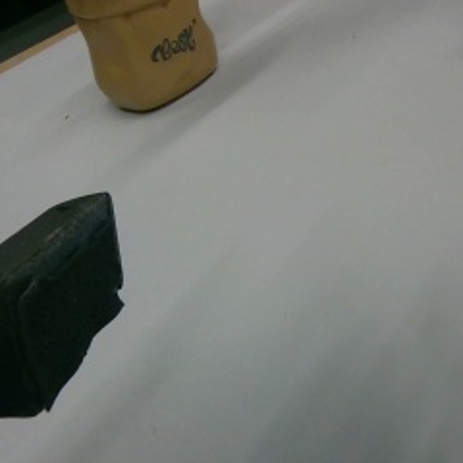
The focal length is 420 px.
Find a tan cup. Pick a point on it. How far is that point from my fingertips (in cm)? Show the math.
Where the fingertips would meet: pixel (311, 239), depth: about 11.2 cm
Tan cup: pixel (149, 37), depth: about 24.5 cm
Ahead = object depth - fingertip depth = 24.5 - 11.2 = 13.3 cm
Right of the fingertips: about -8.3 cm
Down from the fingertips: about -11.6 cm
Straight-line distance = sqrt(ahead^2 + right^2 + down^2) = sqrt(13.3^2 + (-8.3)^2 + (-11.6)^2) = 19.5 cm
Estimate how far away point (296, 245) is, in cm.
17.4
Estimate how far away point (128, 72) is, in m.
0.253
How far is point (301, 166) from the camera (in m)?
0.209
